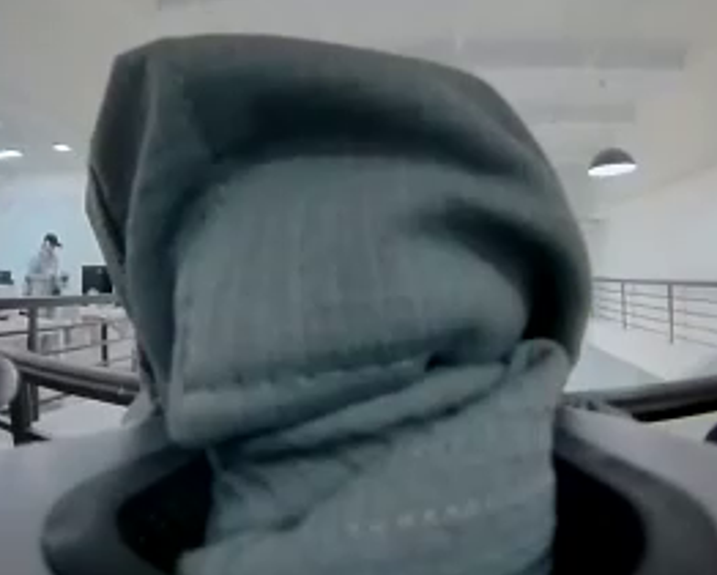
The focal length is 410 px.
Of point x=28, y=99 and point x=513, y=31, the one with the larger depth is point x=513, y=31.
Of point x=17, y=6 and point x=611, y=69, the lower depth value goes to point x=17, y=6.
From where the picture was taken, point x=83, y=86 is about 2.54 meters away.
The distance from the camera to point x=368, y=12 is 3.40 meters.
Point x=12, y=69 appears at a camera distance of 1.93 meters.
